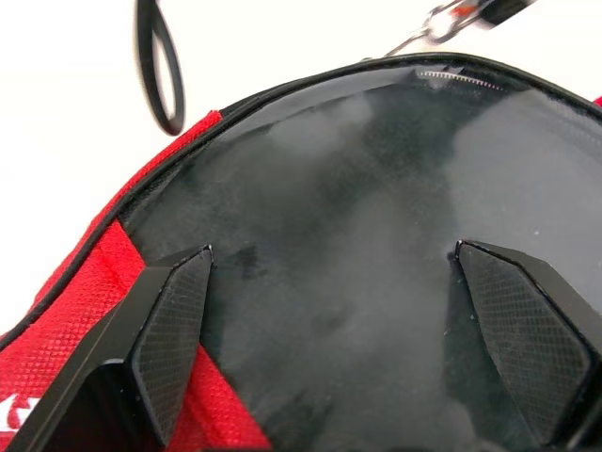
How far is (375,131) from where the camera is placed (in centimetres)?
12.8

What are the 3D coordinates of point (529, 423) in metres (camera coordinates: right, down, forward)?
(0.047, 0.039, 0.073)

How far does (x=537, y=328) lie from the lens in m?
0.069

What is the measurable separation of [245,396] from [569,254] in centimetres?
10.0

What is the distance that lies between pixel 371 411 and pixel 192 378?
0.042 m

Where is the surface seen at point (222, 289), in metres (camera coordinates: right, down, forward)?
(-0.020, 0.017, 0.100)

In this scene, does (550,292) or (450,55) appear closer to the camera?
(550,292)

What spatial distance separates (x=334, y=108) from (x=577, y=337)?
99 millimetres

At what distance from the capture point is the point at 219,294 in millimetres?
100

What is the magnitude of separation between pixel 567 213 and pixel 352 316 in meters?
0.077

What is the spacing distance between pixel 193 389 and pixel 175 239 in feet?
0.137

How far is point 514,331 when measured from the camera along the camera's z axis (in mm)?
76

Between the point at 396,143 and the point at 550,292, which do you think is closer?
the point at 550,292

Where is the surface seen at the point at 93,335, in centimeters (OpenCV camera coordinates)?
(-3.5, 1.9, 6.3)

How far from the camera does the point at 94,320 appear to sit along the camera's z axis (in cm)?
8.9

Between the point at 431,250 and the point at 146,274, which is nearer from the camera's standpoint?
the point at 146,274

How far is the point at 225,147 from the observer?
12.2cm

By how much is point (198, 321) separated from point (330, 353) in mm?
33

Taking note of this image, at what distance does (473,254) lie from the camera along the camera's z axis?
9.3 cm

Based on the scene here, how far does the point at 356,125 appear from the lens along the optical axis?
0.423 ft

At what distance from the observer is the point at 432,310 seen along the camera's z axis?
0.099m
